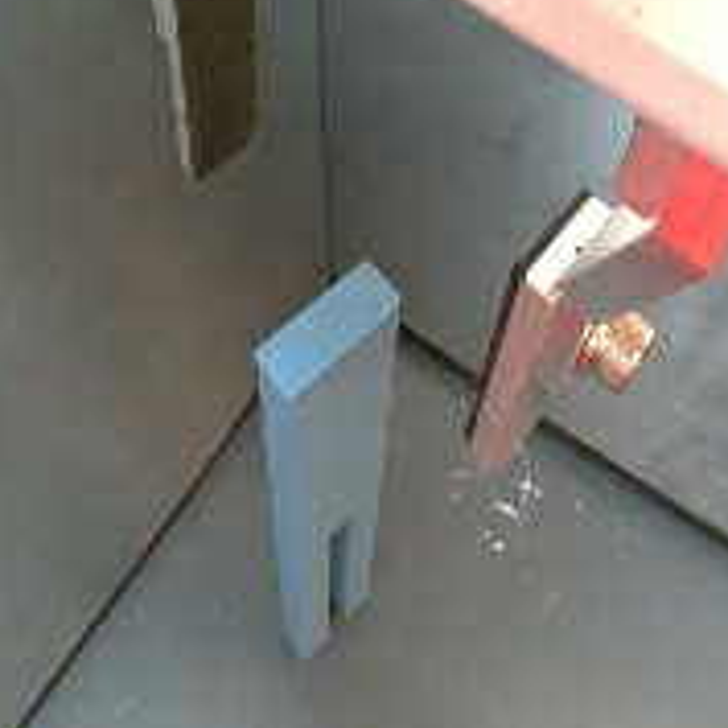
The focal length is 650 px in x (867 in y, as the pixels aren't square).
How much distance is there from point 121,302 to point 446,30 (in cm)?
20.1

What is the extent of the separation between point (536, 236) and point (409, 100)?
8.9 cm

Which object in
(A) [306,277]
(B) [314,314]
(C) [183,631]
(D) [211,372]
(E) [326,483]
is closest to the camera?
(B) [314,314]

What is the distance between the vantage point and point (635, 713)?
0.280m

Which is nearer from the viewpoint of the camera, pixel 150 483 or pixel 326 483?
pixel 326 483

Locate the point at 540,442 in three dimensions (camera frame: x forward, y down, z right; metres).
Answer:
(0.341, 0.030, 0.090)

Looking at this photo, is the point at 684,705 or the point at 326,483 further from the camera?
the point at 684,705

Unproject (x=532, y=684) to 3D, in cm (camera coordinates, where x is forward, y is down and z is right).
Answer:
(28.2, 10.4, 7.3)

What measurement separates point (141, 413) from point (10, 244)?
0.260 ft

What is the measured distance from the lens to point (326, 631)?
0.921ft

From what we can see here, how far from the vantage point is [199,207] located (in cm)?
32.0

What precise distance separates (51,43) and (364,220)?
174 mm

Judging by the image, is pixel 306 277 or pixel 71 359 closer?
pixel 71 359

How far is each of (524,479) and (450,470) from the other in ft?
0.121

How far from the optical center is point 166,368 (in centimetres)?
30.3

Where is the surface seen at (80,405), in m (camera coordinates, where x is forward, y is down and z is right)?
(0.274, 0.013, -0.126)

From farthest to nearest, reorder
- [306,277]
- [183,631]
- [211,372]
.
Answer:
[306,277] > [211,372] > [183,631]

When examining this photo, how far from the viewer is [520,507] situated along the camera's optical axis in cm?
32.3

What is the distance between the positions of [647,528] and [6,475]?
29.4 cm

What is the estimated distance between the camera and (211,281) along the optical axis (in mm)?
322

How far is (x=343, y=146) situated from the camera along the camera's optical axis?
37.5cm

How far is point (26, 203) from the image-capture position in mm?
263

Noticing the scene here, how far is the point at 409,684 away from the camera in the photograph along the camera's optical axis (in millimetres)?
279
